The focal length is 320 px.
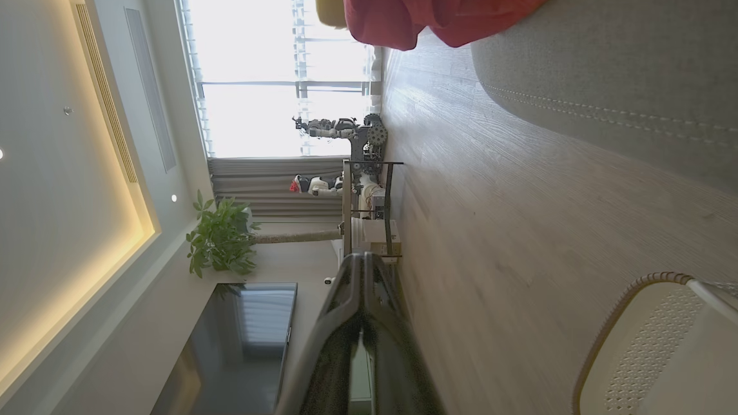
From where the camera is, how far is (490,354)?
3.673 ft

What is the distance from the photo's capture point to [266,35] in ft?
11.577

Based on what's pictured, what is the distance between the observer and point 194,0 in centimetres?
336.5

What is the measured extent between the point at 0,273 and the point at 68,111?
55.21 inches

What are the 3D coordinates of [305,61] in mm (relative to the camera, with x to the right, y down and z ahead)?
(-733, -1669, 3661)

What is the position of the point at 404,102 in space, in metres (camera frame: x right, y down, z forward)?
(0.267, -0.799, 2.456)

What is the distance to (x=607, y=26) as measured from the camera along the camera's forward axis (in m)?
0.204

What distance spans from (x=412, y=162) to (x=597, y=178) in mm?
1647

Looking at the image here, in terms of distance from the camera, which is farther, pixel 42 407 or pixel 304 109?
pixel 304 109

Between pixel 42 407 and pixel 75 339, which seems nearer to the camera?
pixel 42 407

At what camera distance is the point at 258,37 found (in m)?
3.542

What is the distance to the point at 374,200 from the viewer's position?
3.065 m

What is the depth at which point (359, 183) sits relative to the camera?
11.999 feet

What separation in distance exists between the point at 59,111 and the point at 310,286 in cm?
258.1

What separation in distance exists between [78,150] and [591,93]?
367.0cm

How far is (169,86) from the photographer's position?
3663 millimetres

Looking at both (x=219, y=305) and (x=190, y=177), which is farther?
(x=190, y=177)
